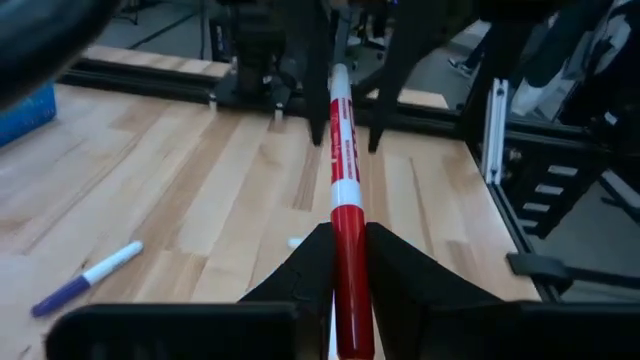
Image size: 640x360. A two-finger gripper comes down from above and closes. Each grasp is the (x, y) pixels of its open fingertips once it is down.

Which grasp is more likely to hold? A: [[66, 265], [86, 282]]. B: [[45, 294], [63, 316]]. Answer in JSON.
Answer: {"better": "B", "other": "finger_hits_object"}

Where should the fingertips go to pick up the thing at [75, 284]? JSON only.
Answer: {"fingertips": [[85, 268], [106, 289]]}

